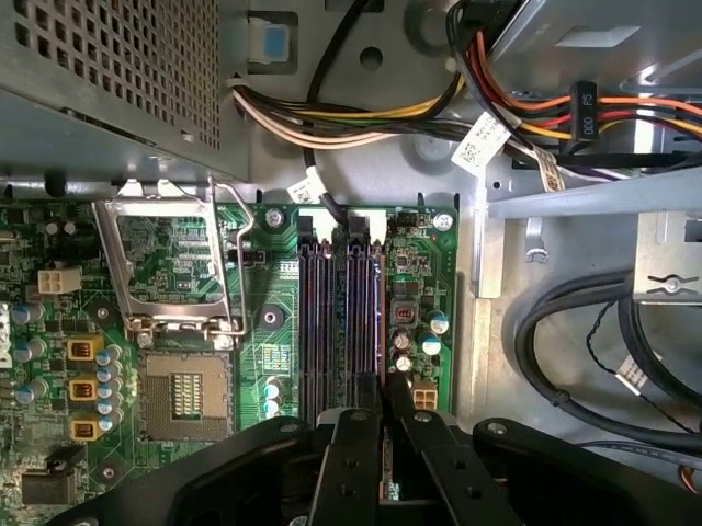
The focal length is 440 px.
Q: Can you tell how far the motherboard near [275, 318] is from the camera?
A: 0.189 m.
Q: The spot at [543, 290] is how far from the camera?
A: 0.202 m.
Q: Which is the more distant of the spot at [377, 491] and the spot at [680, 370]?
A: The spot at [680, 370].
